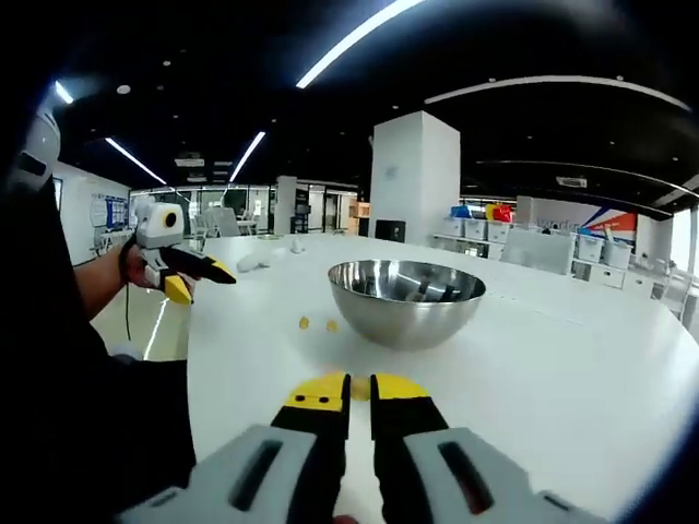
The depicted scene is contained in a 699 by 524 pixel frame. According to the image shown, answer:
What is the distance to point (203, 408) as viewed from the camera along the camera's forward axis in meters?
0.140

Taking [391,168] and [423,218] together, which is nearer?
[423,218]

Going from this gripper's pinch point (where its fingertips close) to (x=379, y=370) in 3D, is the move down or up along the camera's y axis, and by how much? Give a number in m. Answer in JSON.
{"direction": "down", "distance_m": 0.064}

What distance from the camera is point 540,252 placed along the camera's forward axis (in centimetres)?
108.2

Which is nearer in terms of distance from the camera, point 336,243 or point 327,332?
point 327,332

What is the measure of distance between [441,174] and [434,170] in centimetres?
19.9

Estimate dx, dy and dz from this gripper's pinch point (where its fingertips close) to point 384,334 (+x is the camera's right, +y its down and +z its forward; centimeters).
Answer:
(1.3, 1.7, 9.6)

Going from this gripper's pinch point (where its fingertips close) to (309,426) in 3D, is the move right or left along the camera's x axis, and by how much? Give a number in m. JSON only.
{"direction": "left", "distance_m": 0.028}

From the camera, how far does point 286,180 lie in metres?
6.122

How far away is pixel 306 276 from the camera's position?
1.980ft

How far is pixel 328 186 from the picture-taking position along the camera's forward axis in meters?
5.920

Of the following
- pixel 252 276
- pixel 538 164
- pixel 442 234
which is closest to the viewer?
pixel 252 276

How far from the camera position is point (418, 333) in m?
0.213

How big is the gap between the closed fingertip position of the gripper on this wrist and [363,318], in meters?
0.100

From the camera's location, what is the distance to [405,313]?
0.661 ft

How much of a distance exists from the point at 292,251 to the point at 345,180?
5.251 meters

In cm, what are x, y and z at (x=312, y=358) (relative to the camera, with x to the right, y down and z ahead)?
(-5.6, 11.3, 25.1)

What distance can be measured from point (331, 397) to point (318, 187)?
6486 mm

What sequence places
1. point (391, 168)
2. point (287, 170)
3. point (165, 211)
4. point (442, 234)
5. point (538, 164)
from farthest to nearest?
point (287, 170) > point (538, 164) > point (391, 168) > point (442, 234) > point (165, 211)

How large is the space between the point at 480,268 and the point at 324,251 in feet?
2.192

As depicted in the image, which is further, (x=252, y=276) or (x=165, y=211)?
(x=252, y=276)

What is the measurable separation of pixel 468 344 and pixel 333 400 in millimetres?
270

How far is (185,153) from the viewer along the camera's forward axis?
4087 millimetres

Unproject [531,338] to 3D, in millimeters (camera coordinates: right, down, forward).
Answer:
(273, 121, 280)

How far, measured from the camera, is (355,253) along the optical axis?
1.006 meters

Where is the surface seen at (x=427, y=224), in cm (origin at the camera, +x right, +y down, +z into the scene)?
(92.8, -54.0, 307.8)

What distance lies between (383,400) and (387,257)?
0.894 metres
